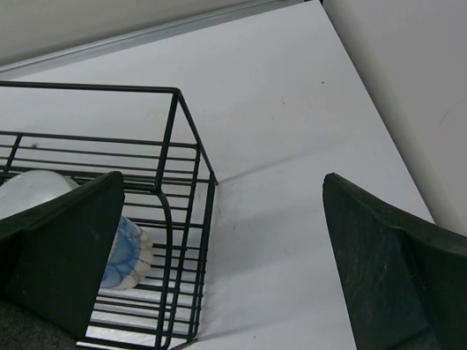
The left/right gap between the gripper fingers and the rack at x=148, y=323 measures 4 inches left.
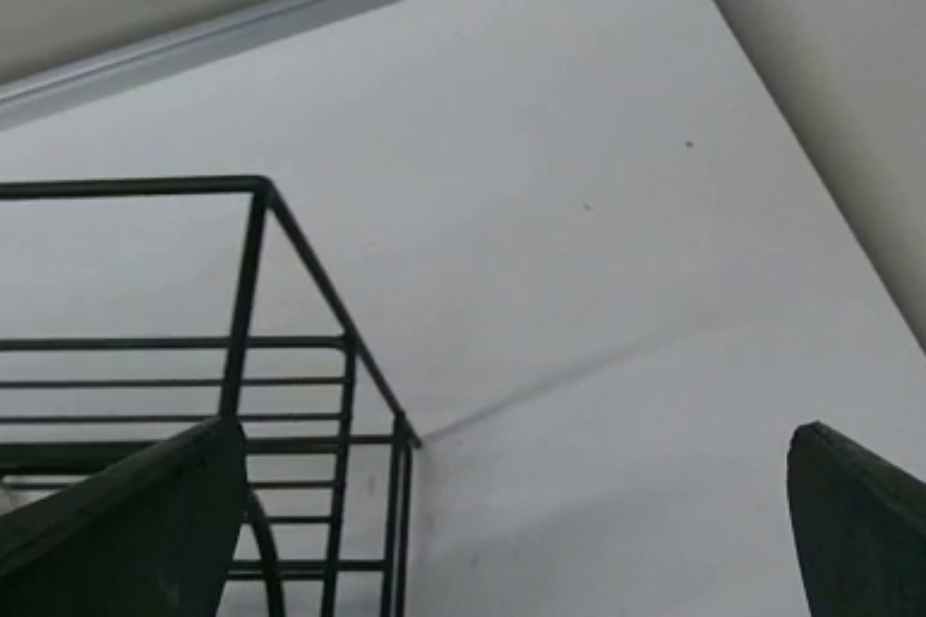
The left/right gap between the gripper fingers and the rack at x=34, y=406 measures 11 inches left.
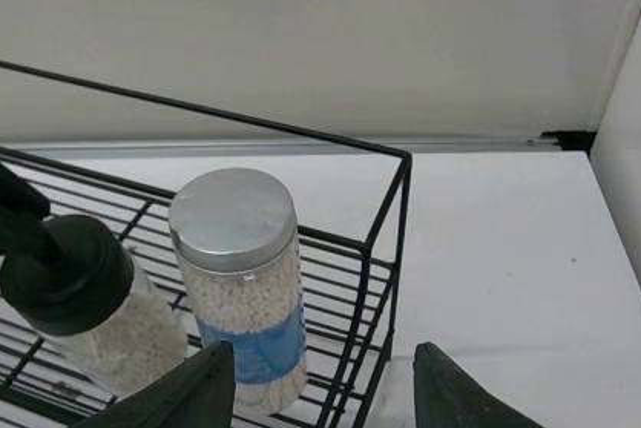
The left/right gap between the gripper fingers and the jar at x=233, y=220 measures 2 inches left.
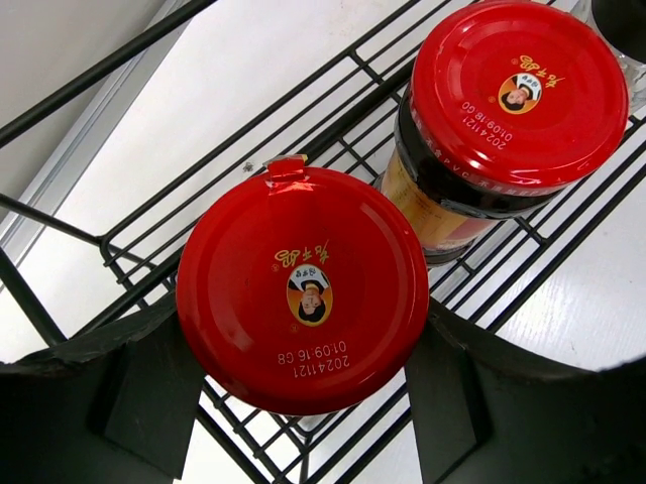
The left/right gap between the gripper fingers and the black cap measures 5 inches right.
